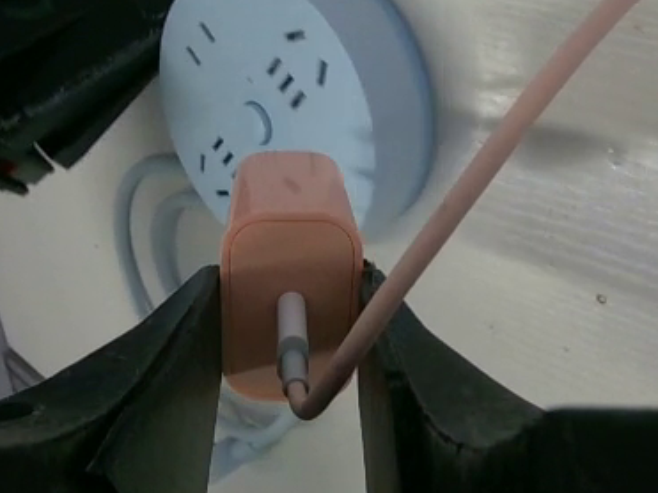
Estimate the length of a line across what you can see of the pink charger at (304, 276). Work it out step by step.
Actual size ~ 2.6 cm
Opposite edges: (222, 276), (359, 276)
Size in the image = 359 - 222 = 137 px
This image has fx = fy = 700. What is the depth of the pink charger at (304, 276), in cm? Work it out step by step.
Distance from the camera = focal length * actual size / size in the image = 700 * 2.6 / 137 = 13.3 cm
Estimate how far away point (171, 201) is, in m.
0.33
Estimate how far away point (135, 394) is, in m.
0.08
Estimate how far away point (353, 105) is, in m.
0.20
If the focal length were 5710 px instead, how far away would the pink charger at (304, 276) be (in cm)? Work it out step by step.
Distance from the camera = focal length * actual size / size in the image = 5710 * 2.6 / 137 = 108.4 cm
